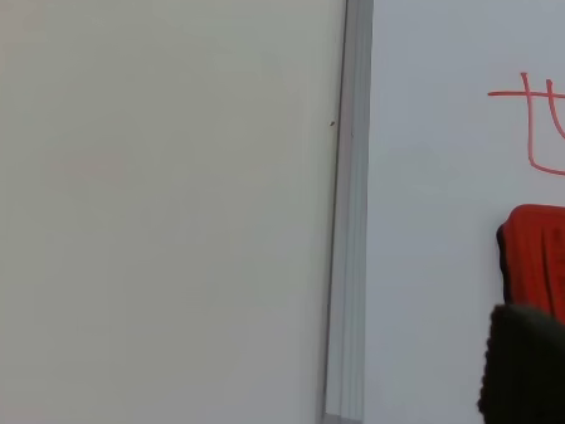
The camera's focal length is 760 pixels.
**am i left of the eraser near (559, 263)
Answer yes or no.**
Yes

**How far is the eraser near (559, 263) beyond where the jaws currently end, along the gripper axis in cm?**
Close to 22.0 centimeters.

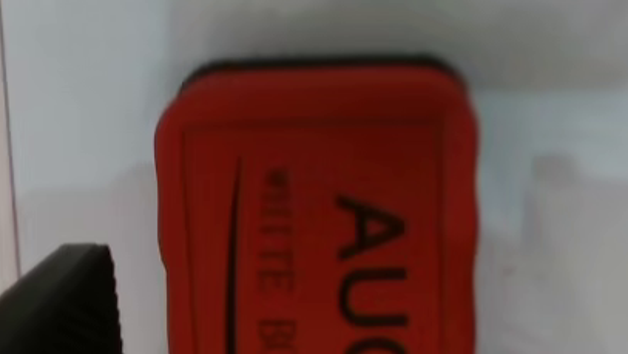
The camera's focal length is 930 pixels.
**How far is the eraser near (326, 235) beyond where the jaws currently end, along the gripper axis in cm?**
Close to 2.9 centimeters.

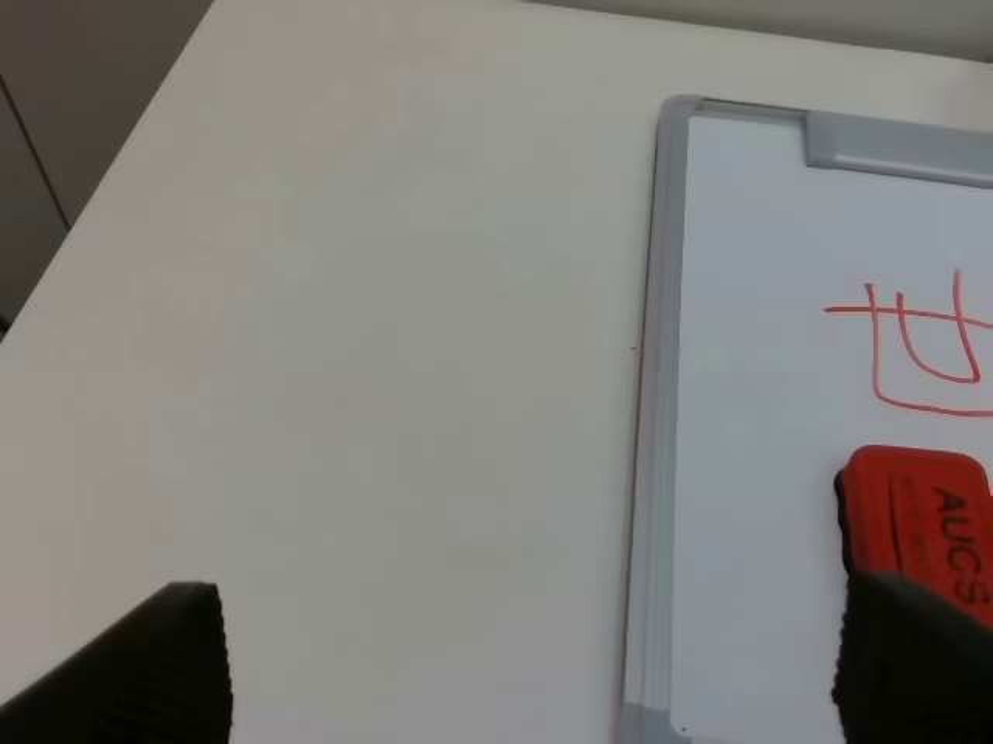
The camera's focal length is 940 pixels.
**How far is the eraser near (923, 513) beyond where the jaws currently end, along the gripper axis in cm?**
Close to 22.5 centimeters.

